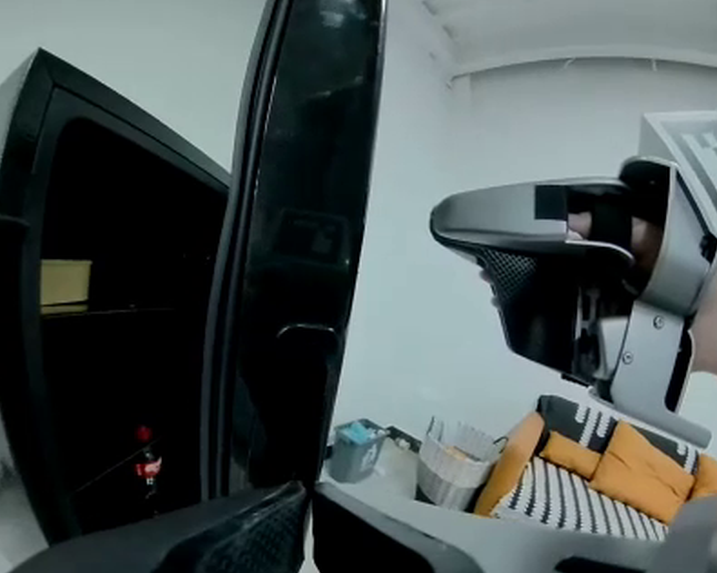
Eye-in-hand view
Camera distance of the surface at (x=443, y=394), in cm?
It's roughly 166.4cm from the lens.
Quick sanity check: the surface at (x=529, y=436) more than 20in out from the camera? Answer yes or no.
yes
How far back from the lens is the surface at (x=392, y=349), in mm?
I'd estimate 1646mm.
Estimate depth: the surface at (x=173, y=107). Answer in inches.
Its depth is about 33.4in.
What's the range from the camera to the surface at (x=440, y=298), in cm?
I'd say 180.6cm.
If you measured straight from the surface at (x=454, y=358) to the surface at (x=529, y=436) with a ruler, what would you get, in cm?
I get 74.4cm.
